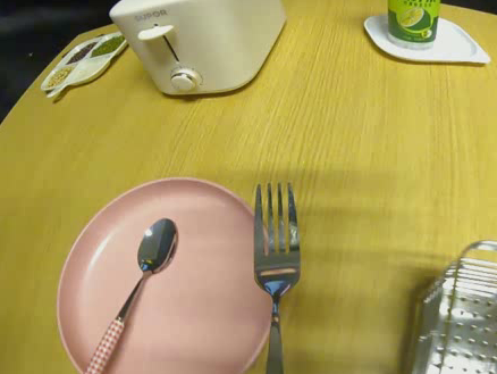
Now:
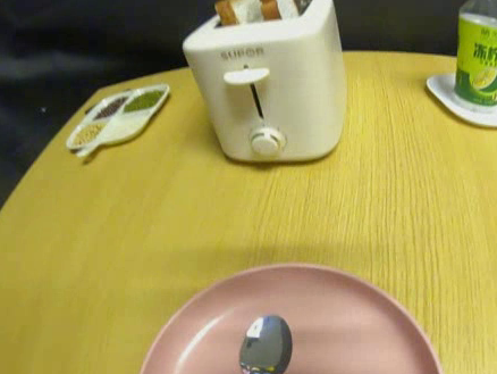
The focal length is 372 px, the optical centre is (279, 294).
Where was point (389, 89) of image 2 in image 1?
[328, 27]
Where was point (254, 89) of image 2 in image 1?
[167, 40]
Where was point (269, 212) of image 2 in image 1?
[185, 138]
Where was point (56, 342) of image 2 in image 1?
[17, 250]
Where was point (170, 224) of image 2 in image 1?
[109, 151]
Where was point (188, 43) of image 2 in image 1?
[114, 9]
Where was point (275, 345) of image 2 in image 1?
[162, 242]
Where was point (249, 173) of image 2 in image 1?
[177, 104]
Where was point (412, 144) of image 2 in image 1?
[328, 77]
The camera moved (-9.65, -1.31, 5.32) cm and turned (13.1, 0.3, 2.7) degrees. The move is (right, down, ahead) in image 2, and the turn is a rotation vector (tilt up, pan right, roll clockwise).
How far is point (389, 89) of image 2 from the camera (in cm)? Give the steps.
Same point in image 1: (328, 27)
Lens distortion: too large to triangulate
Depth ≈ 40.4 cm
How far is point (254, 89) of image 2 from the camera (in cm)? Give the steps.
Same point in image 1: (167, 40)
Lens distortion: too large to triangulate
Depth ≈ 25.7 cm
